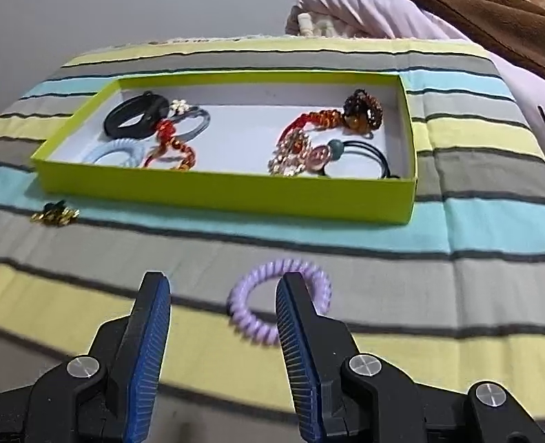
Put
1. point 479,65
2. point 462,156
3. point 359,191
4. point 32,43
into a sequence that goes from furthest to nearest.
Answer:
1. point 32,43
2. point 479,65
3. point 462,156
4. point 359,191

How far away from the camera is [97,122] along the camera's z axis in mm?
371

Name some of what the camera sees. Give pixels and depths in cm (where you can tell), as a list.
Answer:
- green tray [223, 200]: 27.1 cm
- purple coil tie [240, 300]

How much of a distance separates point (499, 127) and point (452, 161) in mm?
76

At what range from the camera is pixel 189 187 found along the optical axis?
268mm

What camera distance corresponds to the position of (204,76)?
0.377 meters

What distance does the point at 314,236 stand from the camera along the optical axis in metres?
0.256

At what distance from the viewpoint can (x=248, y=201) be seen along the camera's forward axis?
26.8cm

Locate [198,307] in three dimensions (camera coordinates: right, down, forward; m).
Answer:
(-0.039, 0.047, 0.223)

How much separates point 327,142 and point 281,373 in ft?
0.635

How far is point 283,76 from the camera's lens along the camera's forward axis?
36.4 centimetres

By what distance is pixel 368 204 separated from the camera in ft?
0.821

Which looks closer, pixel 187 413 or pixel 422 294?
pixel 187 413

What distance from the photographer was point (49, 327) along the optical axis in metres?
0.214

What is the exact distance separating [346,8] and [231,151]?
506 mm

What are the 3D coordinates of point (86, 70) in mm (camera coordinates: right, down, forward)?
(-251, -204, 511)

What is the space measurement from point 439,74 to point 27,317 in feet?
1.385

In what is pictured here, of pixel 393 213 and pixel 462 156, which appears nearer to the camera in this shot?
pixel 393 213
